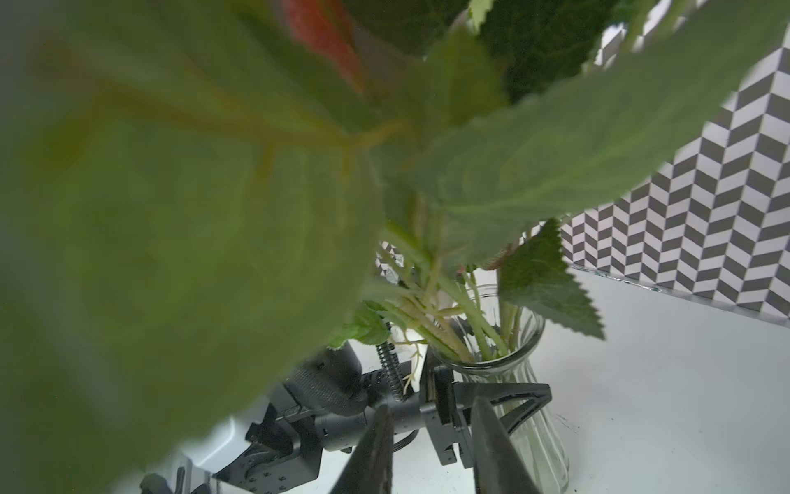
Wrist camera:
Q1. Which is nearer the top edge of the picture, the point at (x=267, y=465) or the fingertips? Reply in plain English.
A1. The fingertips are closer to the top edge than the point at (x=267, y=465).

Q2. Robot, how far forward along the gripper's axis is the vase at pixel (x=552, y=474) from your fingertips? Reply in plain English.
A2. Measured along the approach axis, the fingertips are short of the vase at pixel (x=552, y=474) by 11.2 cm.

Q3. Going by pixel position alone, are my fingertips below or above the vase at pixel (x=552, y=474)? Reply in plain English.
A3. In the picture, the fingertips are above the vase at pixel (x=552, y=474).

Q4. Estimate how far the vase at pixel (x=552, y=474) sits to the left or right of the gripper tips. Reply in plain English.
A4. Compared with the fingertips, the vase at pixel (x=552, y=474) sits off to the side by 16.1 cm to the right.

